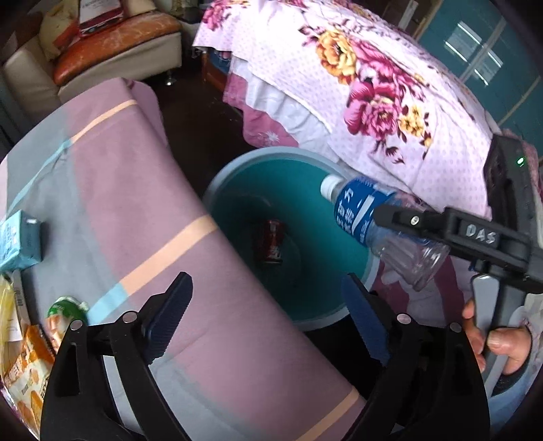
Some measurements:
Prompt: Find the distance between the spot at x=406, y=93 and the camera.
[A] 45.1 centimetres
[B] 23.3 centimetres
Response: [B]

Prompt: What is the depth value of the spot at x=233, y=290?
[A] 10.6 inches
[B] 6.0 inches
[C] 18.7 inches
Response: [B]

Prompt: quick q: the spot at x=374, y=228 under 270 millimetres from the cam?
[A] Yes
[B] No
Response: [A]

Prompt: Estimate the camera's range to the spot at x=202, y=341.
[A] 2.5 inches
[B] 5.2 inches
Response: [B]

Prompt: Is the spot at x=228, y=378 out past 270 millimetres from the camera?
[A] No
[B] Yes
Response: [A]

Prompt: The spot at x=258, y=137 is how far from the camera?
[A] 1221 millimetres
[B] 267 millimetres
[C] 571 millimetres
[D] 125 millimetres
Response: [C]

